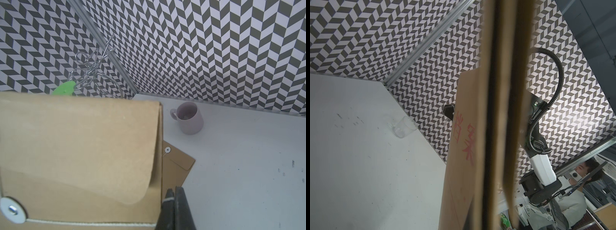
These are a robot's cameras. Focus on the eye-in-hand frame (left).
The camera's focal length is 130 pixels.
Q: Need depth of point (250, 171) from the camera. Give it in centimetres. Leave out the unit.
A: 34.2
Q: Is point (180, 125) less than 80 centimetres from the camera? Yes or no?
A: Yes
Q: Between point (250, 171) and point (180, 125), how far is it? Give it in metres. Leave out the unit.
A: 0.263
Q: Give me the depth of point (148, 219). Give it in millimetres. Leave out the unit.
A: 83
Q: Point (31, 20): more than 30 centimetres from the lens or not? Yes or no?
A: Yes
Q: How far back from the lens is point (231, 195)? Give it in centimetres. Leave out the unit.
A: 33.2
